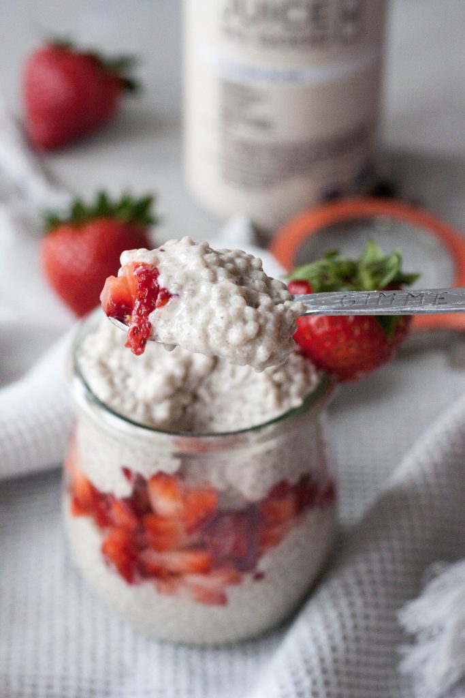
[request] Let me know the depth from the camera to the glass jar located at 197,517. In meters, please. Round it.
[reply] 0.36 m, roughly.
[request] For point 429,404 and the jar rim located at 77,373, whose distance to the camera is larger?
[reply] It's point 429,404.
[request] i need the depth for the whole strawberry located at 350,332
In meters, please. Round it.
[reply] Close to 0.35 m.
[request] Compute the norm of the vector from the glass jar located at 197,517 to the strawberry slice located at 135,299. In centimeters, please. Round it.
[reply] ~7 cm
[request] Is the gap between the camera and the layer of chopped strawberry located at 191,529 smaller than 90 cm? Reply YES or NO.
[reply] YES
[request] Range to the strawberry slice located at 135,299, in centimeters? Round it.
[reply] Close to 32 cm.
